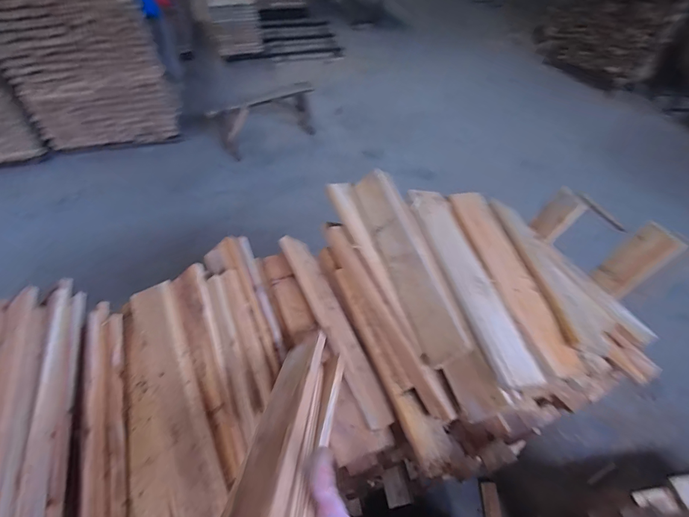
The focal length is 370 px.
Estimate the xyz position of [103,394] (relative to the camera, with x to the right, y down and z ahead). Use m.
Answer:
(-0.482, 0.272, 0.743)

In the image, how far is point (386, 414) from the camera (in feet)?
2.342

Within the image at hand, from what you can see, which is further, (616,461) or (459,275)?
(616,461)

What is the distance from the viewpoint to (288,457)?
1.432ft

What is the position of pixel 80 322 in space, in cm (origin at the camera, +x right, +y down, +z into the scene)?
(-59.3, 14.3, 83.3)

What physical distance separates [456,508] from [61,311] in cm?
177.3

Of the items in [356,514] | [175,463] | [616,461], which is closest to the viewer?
[175,463]

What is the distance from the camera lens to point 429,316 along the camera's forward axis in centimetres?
74.5

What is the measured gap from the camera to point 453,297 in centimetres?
73.4

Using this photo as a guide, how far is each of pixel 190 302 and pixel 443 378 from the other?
1.788ft

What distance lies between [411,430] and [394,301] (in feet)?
0.832

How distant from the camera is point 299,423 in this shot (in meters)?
0.495

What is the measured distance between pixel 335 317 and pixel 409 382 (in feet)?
0.705

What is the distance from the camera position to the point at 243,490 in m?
0.429

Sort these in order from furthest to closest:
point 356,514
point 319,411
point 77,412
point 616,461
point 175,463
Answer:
point 616,461 > point 356,514 > point 77,412 > point 175,463 > point 319,411

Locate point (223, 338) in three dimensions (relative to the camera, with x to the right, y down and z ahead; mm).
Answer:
(-245, 163, 752)

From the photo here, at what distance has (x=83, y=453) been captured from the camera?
0.677 metres

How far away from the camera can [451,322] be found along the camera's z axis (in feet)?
2.331

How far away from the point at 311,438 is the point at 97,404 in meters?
0.507

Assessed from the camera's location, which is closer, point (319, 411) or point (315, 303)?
point (319, 411)

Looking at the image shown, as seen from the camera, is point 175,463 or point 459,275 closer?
point 175,463

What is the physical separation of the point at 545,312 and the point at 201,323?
716 millimetres

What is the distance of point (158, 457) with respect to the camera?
65.5cm
